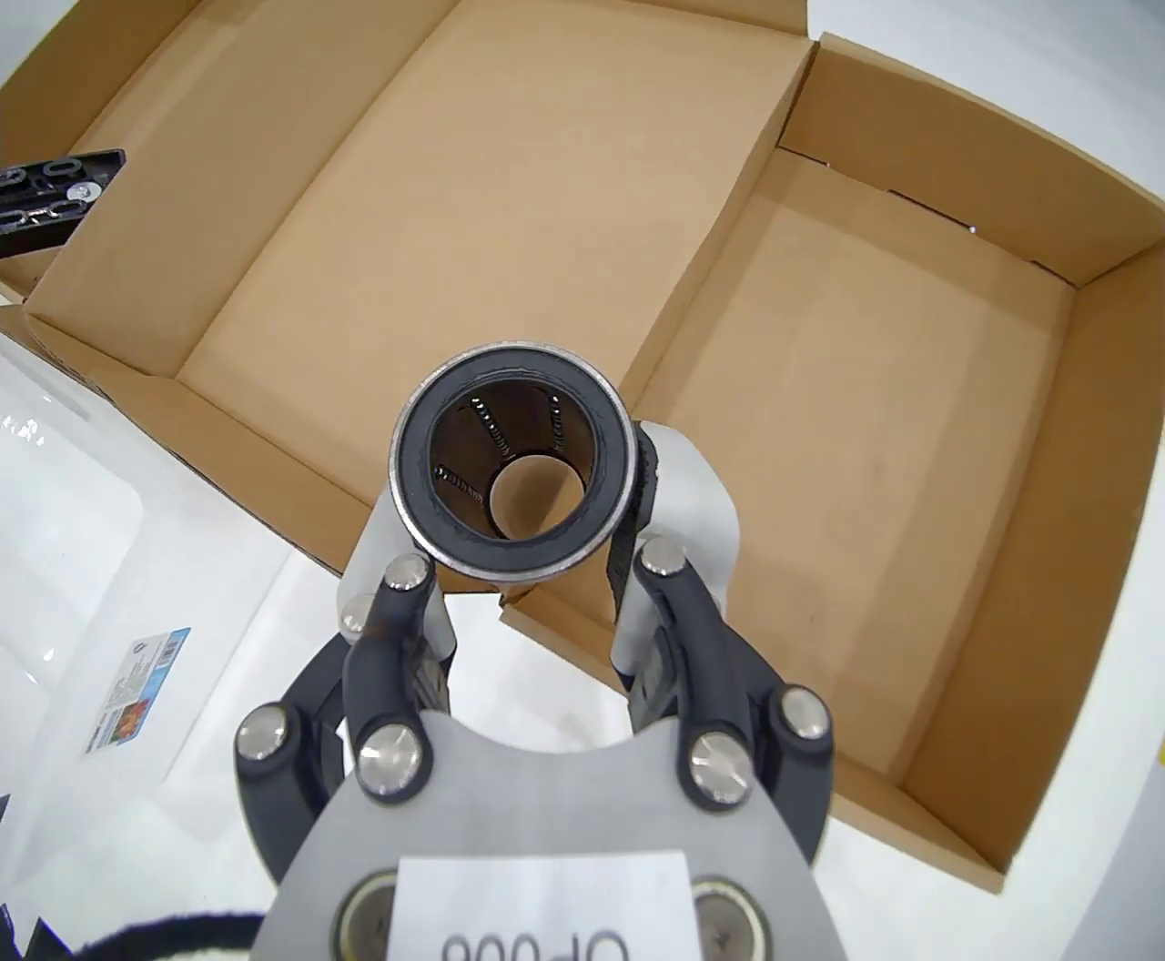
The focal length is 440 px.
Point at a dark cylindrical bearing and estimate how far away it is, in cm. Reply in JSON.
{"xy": [507, 401], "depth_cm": 10.5}
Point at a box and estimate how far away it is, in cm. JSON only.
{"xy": [892, 305], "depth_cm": 23.4}
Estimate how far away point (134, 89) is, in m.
0.324
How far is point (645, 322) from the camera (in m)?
0.179
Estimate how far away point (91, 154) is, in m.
0.253
